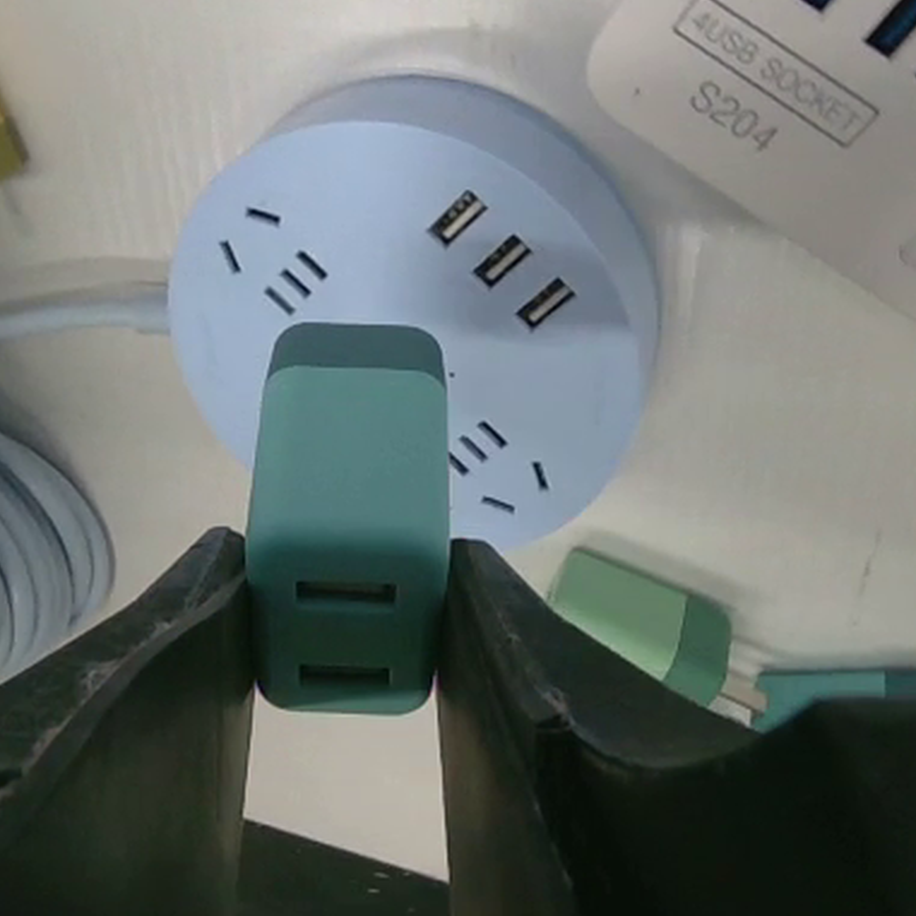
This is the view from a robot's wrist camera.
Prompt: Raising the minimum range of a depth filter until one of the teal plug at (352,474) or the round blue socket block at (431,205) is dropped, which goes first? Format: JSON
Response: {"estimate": "the teal plug"}

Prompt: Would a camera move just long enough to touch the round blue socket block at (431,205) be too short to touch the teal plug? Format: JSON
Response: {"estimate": "no"}

